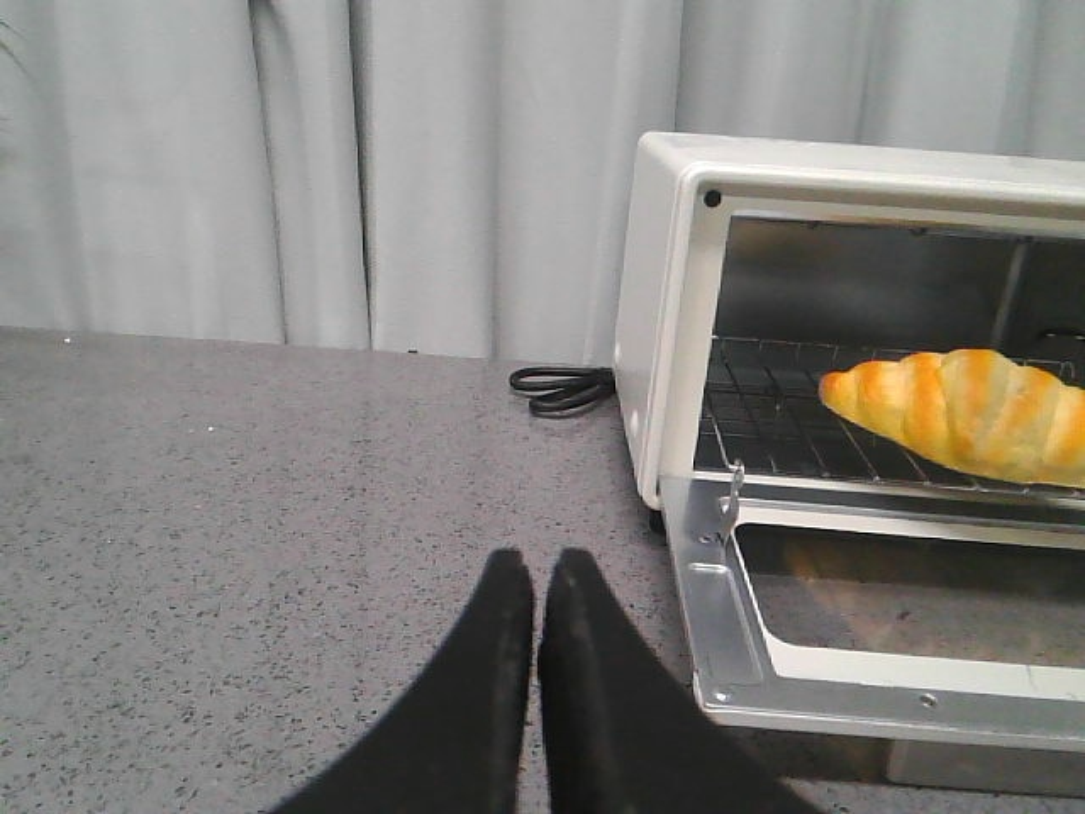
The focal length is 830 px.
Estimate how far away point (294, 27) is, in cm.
62.3
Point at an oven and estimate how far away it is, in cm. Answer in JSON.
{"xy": [872, 592], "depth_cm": 42.6}
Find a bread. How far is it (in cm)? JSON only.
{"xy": [989, 416], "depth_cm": 37.7}
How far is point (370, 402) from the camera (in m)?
0.612
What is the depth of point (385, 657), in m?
0.360
